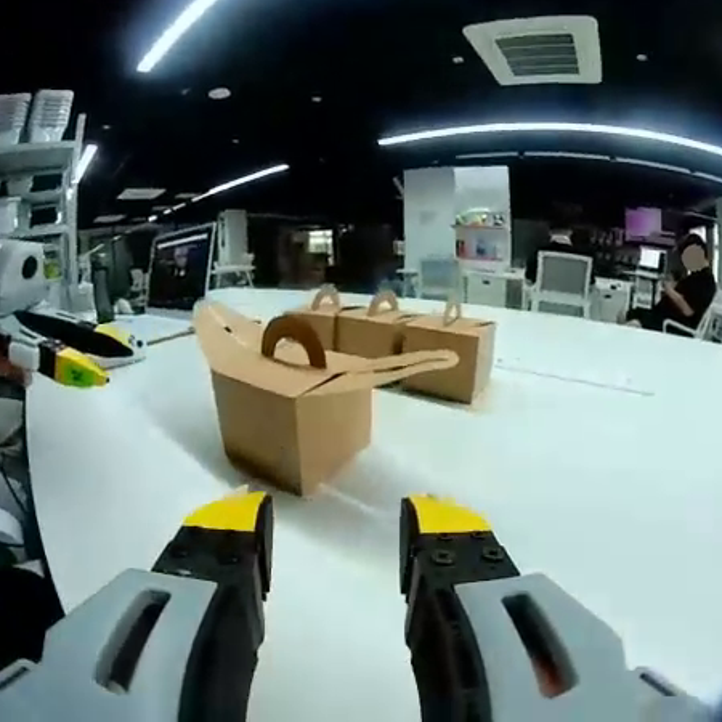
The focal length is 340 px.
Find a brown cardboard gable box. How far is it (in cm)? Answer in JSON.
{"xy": [292, 401], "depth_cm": 20.5}
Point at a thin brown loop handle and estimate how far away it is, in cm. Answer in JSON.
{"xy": [286, 328], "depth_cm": 26.1}
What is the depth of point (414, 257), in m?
5.389
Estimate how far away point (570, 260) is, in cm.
201.7
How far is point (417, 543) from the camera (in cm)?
7.6
